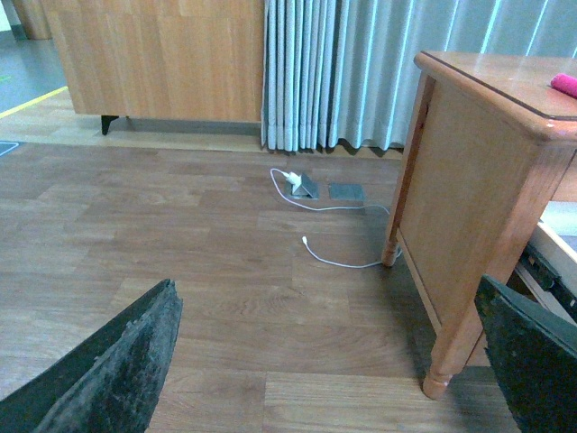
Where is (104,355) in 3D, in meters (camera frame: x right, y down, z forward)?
(-0.035, 0.026, 0.068)

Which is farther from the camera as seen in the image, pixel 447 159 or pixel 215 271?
pixel 215 271

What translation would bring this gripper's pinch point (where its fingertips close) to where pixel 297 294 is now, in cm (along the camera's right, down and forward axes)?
(1.1, 15.8, 77.6)

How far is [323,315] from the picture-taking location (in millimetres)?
824

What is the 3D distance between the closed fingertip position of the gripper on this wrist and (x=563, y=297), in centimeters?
40.8

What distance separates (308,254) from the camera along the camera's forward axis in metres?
1.01

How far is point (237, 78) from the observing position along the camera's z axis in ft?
4.96

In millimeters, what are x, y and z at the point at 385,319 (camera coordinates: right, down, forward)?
(221, 223, 817)

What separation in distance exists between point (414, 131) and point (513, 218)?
0.38 meters

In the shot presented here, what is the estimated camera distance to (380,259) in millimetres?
1001

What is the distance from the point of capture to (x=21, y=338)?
2.428 feet

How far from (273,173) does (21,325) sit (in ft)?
3.04

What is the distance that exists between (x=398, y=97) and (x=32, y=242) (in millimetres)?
1413

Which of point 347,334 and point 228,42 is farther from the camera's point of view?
point 228,42

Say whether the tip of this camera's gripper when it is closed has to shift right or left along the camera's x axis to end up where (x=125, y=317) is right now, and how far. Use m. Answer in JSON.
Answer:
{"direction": "left", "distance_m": 0.046}

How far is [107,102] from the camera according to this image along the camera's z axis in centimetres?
159.8

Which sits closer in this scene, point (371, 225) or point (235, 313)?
point (235, 313)

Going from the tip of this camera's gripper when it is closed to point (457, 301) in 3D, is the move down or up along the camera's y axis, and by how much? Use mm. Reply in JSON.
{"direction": "down", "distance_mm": 100}

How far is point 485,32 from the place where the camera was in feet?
4.49

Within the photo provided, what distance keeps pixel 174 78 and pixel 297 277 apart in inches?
42.71

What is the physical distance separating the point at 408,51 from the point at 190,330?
1.31 metres

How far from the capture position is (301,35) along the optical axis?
133.3cm

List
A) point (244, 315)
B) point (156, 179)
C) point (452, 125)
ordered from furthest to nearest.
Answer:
1. point (156, 179)
2. point (244, 315)
3. point (452, 125)

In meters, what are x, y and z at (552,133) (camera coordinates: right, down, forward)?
(0.251, -0.084, 0.339)

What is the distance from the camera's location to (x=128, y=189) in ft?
4.13

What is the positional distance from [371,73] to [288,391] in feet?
4.15

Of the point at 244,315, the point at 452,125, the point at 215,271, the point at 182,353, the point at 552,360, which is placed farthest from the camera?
the point at 215,271
